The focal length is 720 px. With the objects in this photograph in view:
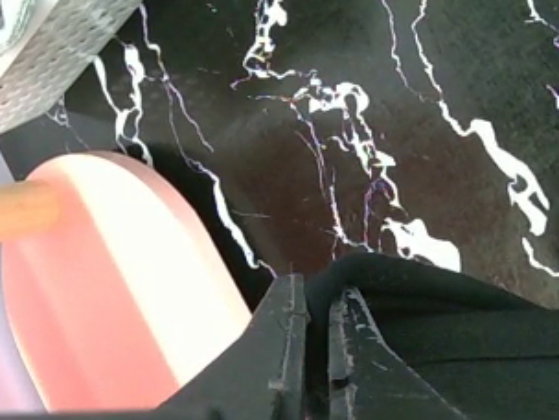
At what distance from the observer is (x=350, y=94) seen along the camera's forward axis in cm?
31.8

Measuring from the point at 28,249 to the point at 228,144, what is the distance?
0.15 m

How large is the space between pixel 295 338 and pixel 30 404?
39.0 cm

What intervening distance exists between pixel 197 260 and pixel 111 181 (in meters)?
0.07

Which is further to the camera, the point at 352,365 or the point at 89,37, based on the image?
the point at 89,37

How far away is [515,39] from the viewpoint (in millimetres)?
269

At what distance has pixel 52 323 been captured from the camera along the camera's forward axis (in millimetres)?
433

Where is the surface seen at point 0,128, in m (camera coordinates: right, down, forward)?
(-0.152, -0.045, 0.402)

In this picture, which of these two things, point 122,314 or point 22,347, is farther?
point 22,347

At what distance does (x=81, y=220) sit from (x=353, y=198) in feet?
0.52

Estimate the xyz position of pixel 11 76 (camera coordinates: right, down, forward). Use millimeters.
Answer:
(-125, -63, 345)

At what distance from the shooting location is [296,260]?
353 millimetres

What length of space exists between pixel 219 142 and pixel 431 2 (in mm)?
132

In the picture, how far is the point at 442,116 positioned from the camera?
0.29 metres

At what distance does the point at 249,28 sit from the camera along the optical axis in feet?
1.13

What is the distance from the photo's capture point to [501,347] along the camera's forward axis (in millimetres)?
219

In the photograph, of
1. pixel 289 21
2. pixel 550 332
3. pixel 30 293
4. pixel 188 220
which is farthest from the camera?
pixel 30 293

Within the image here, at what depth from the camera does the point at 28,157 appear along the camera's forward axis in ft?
1.53

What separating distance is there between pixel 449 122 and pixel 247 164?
111mm

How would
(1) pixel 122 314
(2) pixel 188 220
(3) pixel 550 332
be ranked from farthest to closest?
(1) pixel 122 314 → (2) pixel 188 220 → (3) pixel 550 332

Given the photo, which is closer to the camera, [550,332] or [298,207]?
[550,332]

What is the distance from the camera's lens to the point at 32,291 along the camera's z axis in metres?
0.44

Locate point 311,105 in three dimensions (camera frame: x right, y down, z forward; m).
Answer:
(0.015, -0.048, 0.331)
